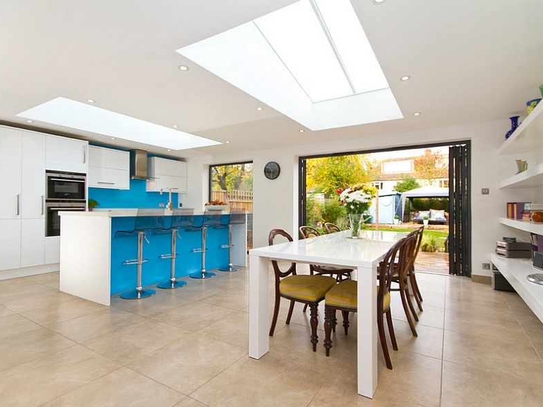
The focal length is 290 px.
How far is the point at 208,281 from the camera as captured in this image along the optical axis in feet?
13.8

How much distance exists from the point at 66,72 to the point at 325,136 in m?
3.65

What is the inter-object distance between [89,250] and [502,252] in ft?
16.4

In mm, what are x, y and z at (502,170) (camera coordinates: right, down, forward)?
(3291, -470, 3993)

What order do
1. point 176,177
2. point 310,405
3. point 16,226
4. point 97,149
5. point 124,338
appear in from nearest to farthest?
point 310,405
point 124,338
point 16,226
point 97,149
point 176,177

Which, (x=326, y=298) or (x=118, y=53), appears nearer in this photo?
(x=326, y=298)

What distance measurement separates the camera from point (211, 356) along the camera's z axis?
6.67 ft

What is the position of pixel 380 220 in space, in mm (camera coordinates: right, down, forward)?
(2059, 322, 5327)

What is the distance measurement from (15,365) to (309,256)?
209 centimetres

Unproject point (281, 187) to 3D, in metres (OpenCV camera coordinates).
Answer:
(0.20, -0.34, 5.90)

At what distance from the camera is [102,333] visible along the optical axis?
2.43m

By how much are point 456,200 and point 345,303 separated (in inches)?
140

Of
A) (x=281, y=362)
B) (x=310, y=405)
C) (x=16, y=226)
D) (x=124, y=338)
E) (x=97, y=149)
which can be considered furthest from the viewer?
(x=97, y=149)

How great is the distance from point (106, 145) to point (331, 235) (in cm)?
505

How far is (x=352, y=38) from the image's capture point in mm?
3048

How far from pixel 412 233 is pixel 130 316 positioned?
2.74 metres

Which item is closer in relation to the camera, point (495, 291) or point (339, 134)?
point (495, 291)

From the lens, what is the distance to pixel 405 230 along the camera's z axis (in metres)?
5.14

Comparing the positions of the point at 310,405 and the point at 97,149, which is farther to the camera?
the point at 97,149

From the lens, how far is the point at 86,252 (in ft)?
11.1

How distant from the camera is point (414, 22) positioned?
1935 millimetres

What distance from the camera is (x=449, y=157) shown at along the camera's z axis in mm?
4476

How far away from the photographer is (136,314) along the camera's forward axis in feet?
9.37
